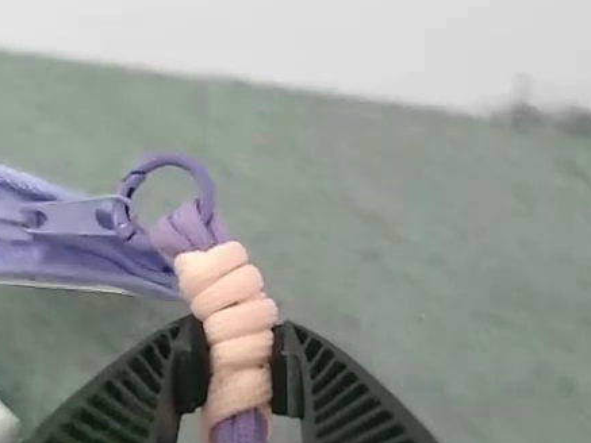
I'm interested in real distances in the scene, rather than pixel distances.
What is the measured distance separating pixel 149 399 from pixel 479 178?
467 millimetres

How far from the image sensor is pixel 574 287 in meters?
0.45

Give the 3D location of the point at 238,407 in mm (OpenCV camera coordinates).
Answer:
(-11, 37, 121)

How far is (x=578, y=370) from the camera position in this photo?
0.40m

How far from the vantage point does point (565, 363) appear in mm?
396

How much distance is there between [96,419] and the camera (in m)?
0.09

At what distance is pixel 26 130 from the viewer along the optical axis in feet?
1.45

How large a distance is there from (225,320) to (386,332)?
0.27m

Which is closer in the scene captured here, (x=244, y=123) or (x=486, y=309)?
(x=486, y=309)

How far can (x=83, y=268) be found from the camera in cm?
16.0

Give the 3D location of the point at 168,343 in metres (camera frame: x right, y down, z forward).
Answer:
(-0.025, 0.024, 0.117)

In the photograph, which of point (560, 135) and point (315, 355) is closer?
point (315, 355)

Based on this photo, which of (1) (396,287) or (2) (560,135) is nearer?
(1) (396,287)

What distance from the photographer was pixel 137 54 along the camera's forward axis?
1.743ft

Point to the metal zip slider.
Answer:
[64,220]

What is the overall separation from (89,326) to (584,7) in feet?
1.71

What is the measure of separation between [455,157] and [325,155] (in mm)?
124

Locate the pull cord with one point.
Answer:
(226, 304)

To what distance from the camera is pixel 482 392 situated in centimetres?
36.5
